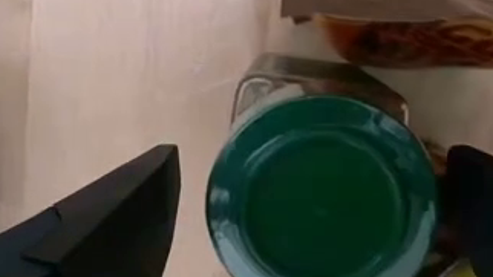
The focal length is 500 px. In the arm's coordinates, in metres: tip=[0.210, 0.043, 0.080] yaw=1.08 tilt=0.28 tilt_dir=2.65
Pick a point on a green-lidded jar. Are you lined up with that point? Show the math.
Green-lidded jar: at (322, 192)
Spot straight below the gripper: (313, 174)
Offset right in the image ≈ -0.001 m
Offset up in the image ≈ 0.002 m
Image right, in the arm's axes = (cos(yaw), sin(yaw)) = (cos(1.08), sin(1.08)) = (0.471, 0.882)
Image up, in the arm's axes = (-sin(yaw), cos(yaw)) = (-0.882, 0.471)
Move = offset right · image right + offset up · image up = -0.001 · (0.471, 0.882) + 0.002 · (-0.882, 0.471) = (-0.002, 0.000) m
Goal = tip + move = (0.210, 0.043) + (-0.002, 0.000) = (0.208, 0.043) m
Distance to move = √((-0.002)² + 0.000²) = 0.002 m
Lined up (within 0.02 m)? 0.002 < 0.02, so yes
